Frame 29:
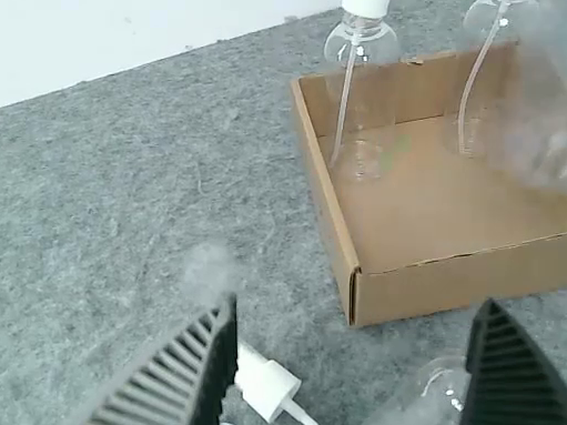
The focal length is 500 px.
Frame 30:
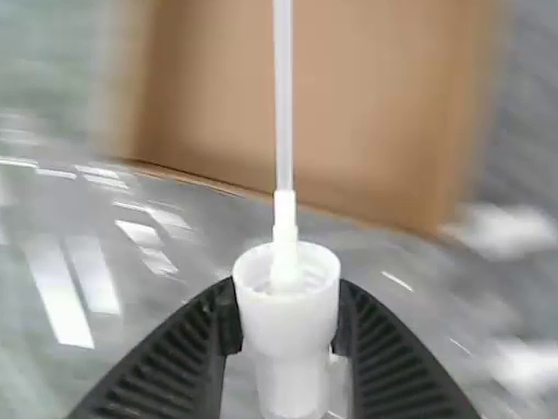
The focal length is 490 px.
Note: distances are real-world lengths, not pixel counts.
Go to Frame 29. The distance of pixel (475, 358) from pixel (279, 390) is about 137 mm.
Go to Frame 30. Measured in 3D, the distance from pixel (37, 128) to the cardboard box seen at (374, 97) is 172 mm.
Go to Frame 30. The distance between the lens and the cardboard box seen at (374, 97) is 263 mm.
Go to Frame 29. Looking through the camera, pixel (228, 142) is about 367 mm away.
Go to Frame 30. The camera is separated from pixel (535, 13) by 270 mm.
